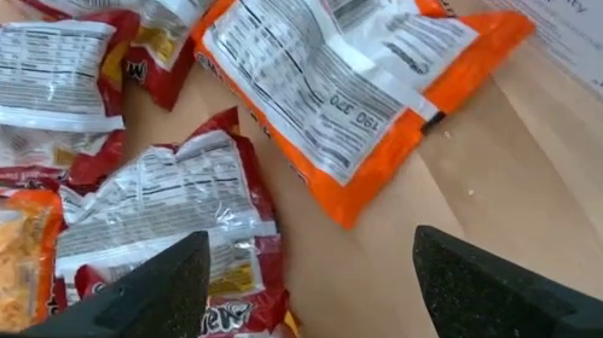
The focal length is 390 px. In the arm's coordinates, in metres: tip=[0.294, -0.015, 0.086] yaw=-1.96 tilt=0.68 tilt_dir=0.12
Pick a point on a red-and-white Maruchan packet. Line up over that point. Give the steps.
Red-and-white Maruchan packet: at (38, 76)
Spot straight below the gripper: (364, 259)
Error right in the picture ≈ -0.172 m
Error up in the picture ≈ 0.103 m
Picture right, in the arm's axes = (cos(yaw), sin(yaw)) = (cos(-1.96), sin(-1.96)) = (-0.379, -0.925)
Picture up, in the arm's axes = (-sin(yaw), cos(yaw)) = (0.925, -0.379)
Move = error right × picture right + error up × picture up = -0.172 × (-0.379, -0.925) + 0.103 × (0.925, -0.379) = (0.160, 0.120) m
New position = tip + move = (0.294, -0.015) + (0.160, 0.120) = (0.454, 0.105) m
Distance to move = √(0.160² + 0.120²) = 0.200 m
Lined up already (within 0.02 m)? 0.200 ≥ 0.02, so no
